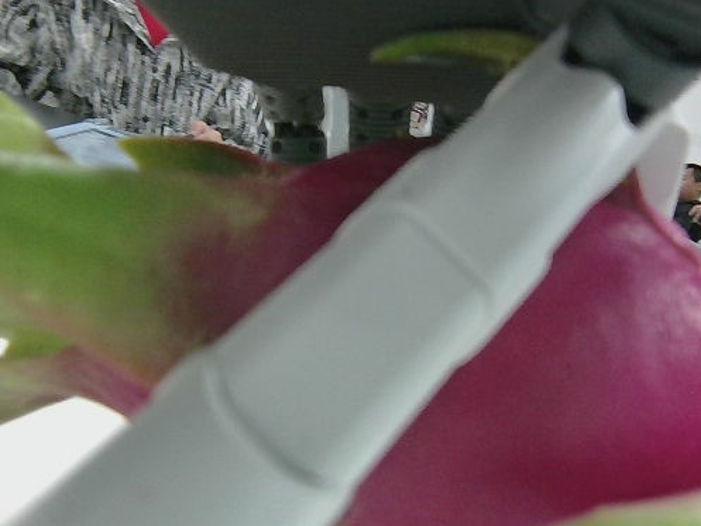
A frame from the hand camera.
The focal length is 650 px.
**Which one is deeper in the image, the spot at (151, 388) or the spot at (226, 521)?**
Looks like the spot at (151, 388).

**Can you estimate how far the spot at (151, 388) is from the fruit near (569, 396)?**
I'd say 0.059 m.

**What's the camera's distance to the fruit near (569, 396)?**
Somewhere near 0.089 m.

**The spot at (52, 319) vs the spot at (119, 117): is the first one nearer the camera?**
yes

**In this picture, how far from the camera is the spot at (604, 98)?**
Estimated at 0.083 m.

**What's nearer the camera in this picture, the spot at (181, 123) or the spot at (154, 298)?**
The spot at (154, 298) is nearer.

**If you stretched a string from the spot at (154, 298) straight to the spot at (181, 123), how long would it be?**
Around 1.335 m.

